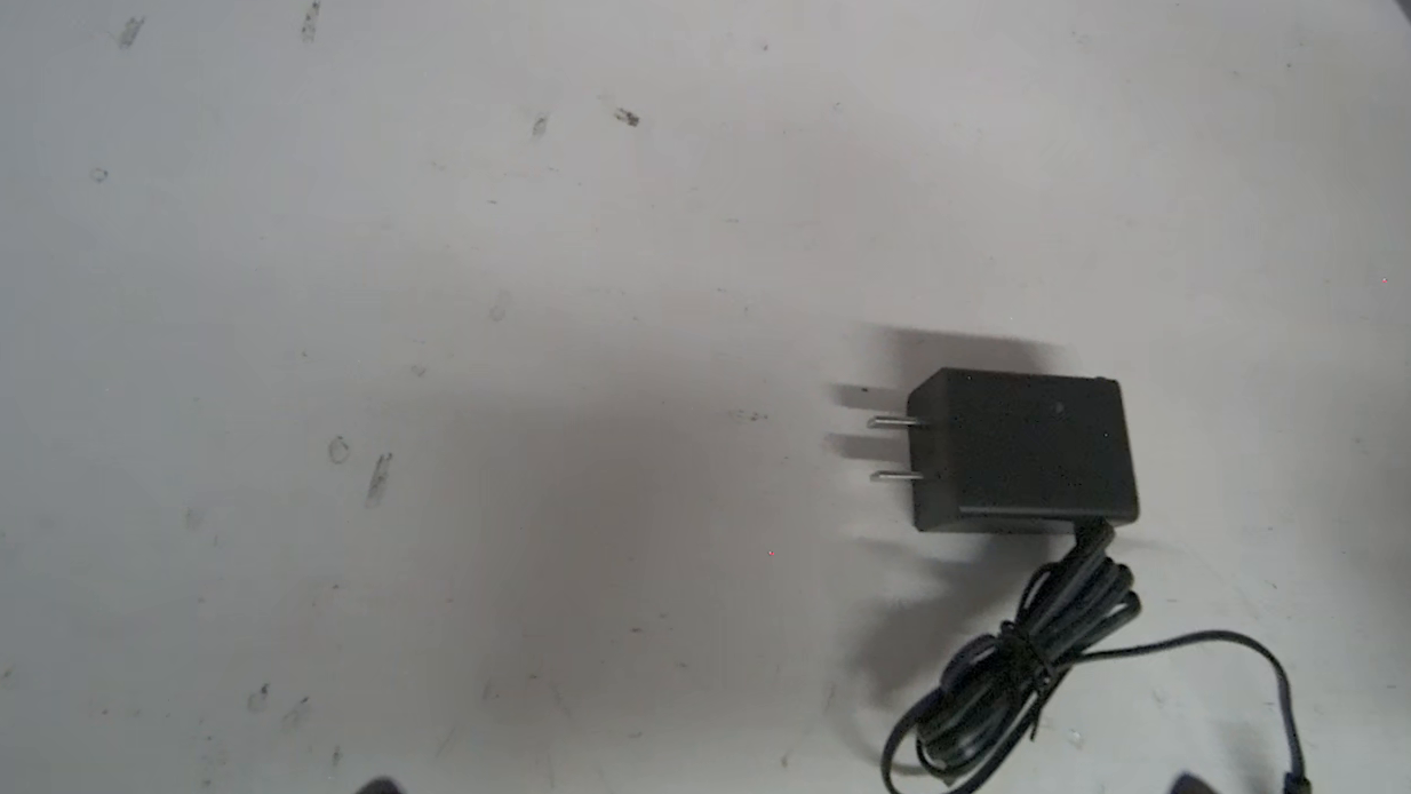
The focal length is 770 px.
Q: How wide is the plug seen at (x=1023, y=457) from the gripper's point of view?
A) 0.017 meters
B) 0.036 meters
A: B) 0.036 meters
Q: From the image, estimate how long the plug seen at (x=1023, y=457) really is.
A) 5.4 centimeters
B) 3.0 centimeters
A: A) 5.4 centimeters
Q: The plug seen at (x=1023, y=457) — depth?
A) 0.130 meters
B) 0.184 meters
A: B) 0.184 meters
